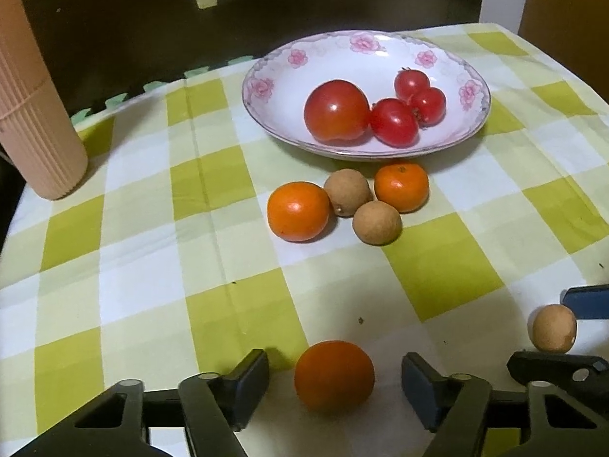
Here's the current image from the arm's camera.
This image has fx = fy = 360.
<question>Pretend the robot grabs the floral plate at (x=476, y=93) and brings it to the mandarin. Does the gripper carry it left or right in the frame?</question>
<answer>left</answer>
<question>Against the floral plate at (x=476, y=93) as a reference, what is the depth of the mandarin relative to the camera? Answer farther or closer.</question>
<answer>closer</answer>
<question>which way does the mandarin move in the image to get to the floral plate at (x=476, y=93), up or down?</question>
<answer>up</answer>
